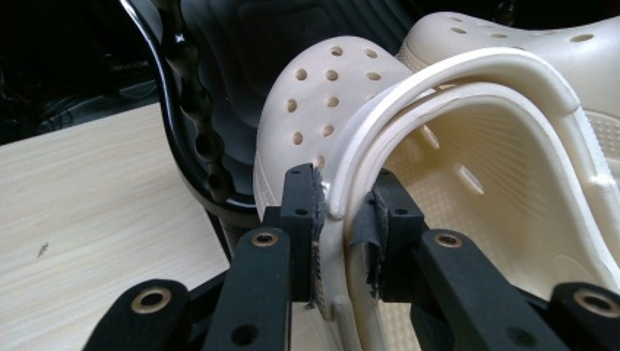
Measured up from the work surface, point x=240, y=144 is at 120 mm.
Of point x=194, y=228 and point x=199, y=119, point x=194, y=228 is lower.
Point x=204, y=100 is 179 mm above the work surface.
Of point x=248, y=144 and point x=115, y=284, point x=248, y=144 is higher.
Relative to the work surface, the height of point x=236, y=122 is 126 mm.
